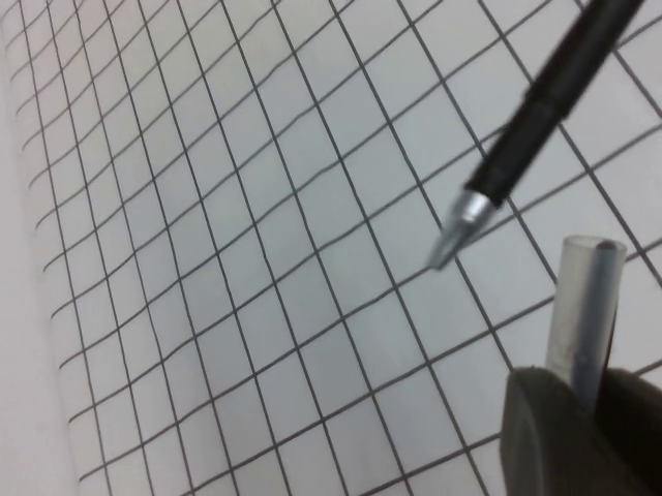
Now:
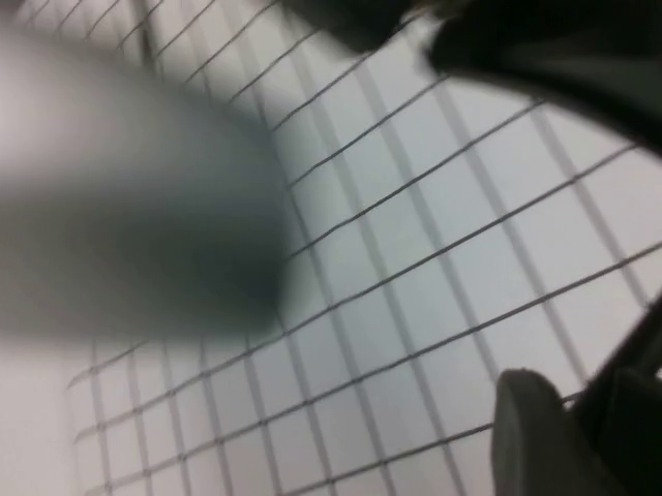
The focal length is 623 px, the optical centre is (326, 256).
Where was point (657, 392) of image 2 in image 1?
on the gripper
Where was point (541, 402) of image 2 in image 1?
on the gripper
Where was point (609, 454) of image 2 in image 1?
on the gripper
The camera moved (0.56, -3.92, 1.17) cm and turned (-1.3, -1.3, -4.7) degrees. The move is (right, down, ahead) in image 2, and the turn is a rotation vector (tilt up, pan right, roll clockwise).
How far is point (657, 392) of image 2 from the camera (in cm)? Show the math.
Same point in image 1: it moves with the camera, so can't triangulate
Depth ≈ 9.8 cm
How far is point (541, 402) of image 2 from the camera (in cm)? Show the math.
Same point in image 1: it moves with the camera, so can't triangulate
Depth ≈ 9.5 cm
